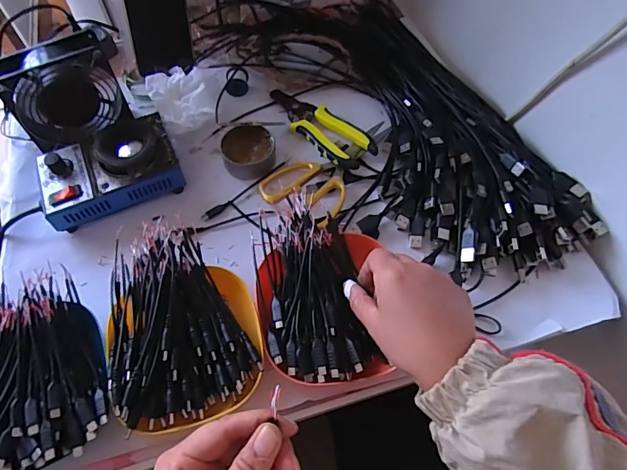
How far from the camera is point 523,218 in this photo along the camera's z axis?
0.45 metres

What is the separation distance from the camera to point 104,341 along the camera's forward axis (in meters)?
0.38

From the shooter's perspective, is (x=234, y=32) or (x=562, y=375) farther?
(x=234, y=32)

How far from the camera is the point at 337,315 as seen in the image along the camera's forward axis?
388 mm

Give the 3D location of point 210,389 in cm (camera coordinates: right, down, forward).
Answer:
(-8.9, 13.3, 36.8)

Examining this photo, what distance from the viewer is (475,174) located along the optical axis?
476 mm

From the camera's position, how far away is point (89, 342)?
376 millimetres

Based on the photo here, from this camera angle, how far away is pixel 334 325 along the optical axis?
0.38 metres

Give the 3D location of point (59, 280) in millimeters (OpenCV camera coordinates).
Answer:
(-245, 44, 401)

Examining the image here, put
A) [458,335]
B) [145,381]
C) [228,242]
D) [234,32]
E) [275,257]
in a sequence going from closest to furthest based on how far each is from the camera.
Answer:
[458,335] → [145,381] → [275,257] → [228,242] → [234,32]

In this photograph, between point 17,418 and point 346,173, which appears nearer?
point 17,418

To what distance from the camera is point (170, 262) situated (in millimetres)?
400

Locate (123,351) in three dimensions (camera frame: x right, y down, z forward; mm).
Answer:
(-166, 102, 367)

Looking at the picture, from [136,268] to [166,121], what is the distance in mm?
194

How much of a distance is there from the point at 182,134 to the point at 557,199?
1.387 ft

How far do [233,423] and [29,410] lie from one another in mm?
195

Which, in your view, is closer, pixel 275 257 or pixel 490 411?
pixel 490 411

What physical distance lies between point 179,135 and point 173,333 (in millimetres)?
275

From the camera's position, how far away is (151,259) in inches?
15.62

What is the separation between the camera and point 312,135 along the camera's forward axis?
0.52 m

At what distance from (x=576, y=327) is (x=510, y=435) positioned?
7.94 inches

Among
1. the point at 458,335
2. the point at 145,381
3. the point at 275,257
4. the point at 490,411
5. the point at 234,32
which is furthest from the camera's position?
the point at 234,32

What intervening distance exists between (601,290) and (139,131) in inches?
19.59
